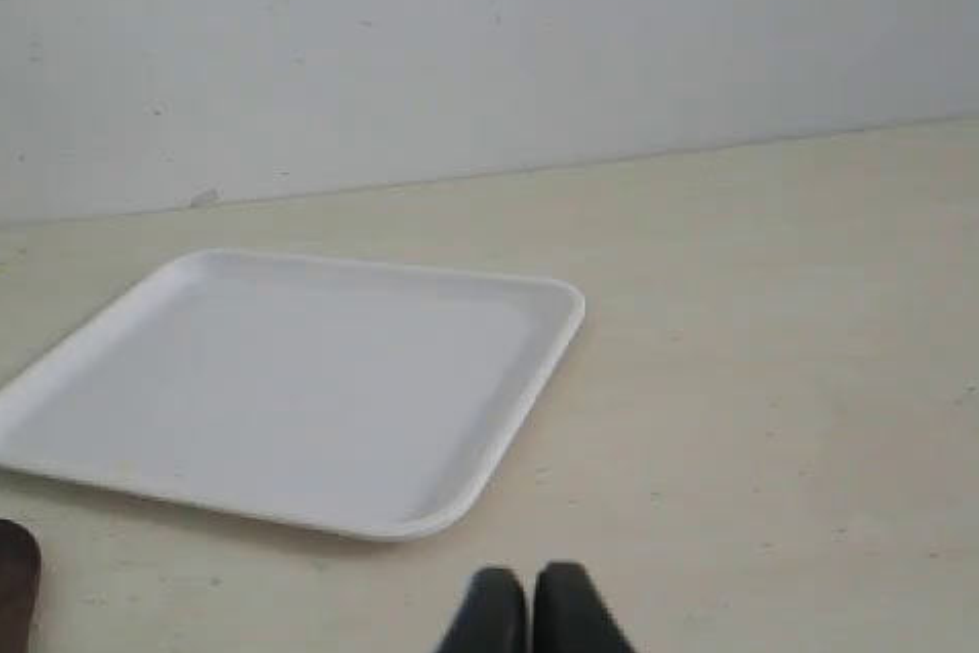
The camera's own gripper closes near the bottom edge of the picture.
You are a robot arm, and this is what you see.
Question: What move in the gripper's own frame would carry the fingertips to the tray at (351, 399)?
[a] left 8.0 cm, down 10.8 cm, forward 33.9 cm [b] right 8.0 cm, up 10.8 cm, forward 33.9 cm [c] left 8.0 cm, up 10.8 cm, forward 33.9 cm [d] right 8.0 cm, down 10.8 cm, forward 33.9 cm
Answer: a

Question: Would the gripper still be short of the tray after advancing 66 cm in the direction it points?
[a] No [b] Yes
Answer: a

